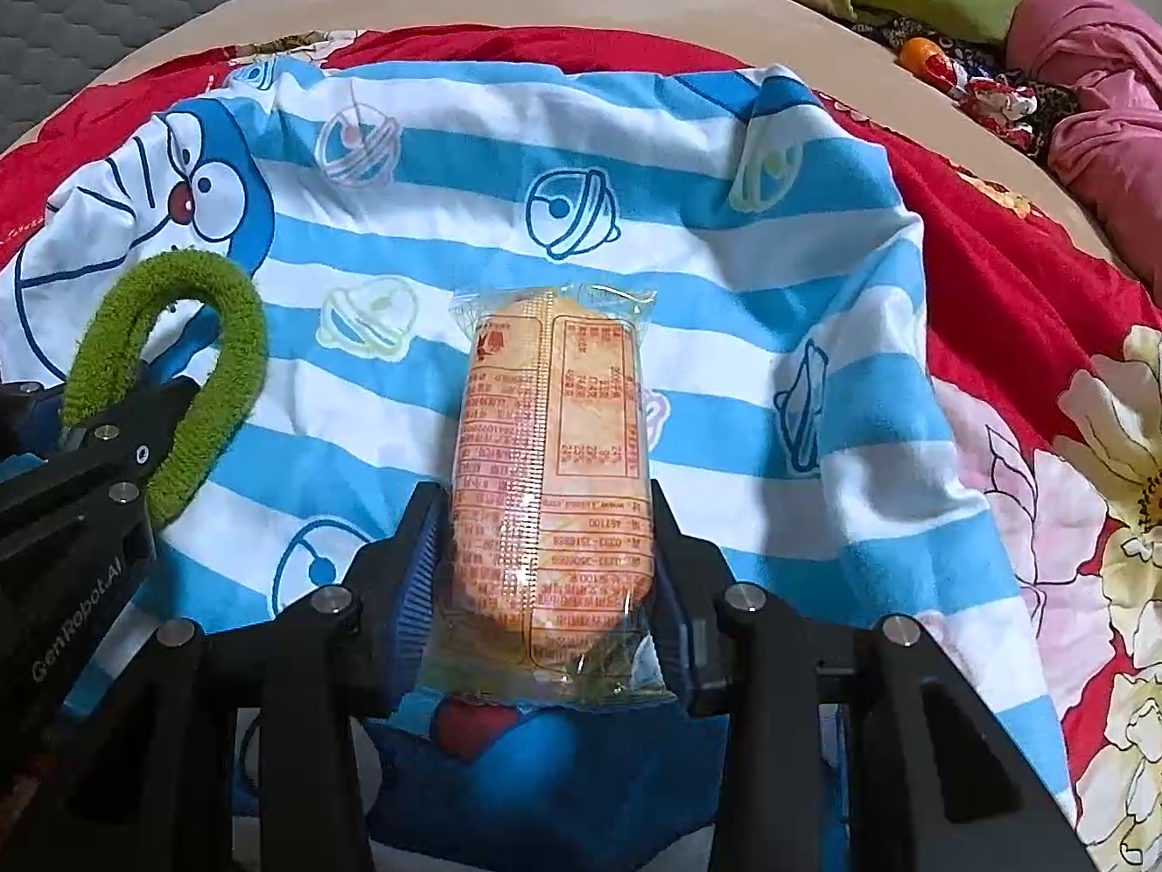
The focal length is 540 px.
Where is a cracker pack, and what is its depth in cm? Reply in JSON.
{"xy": [554, 446], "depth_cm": 10.1}
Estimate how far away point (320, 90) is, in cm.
18.7
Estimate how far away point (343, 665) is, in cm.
6.3
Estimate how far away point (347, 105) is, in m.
0.184
